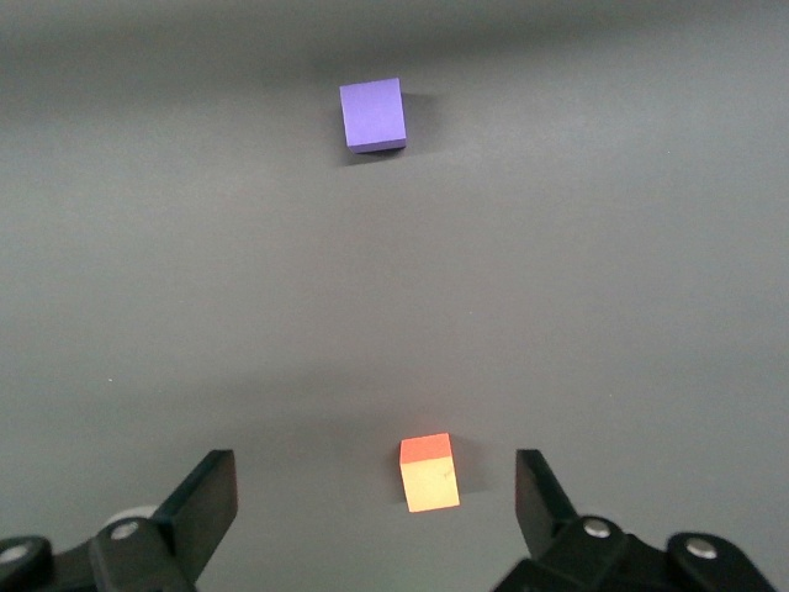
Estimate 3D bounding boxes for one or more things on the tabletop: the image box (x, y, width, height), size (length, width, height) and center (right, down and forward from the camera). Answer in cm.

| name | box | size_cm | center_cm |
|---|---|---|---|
| orange cube | [399, 433, 61, 80] | [7.0, 6.0, 6.0] | [4.1, 20.7, 57.3] |

